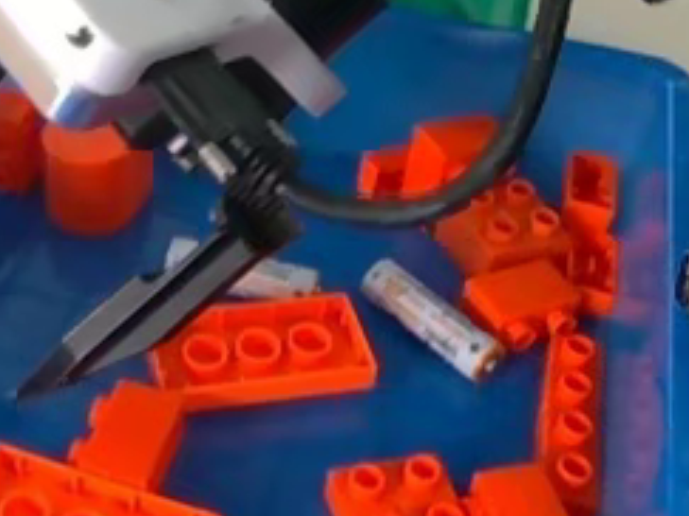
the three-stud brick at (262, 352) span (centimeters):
5.7
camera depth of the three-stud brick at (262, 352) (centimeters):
30.5
